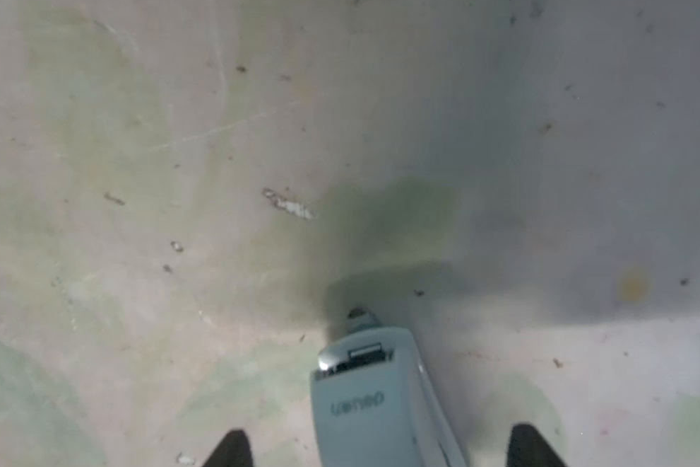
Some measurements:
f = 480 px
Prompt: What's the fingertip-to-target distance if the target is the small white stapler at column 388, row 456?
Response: 7 millimeters.

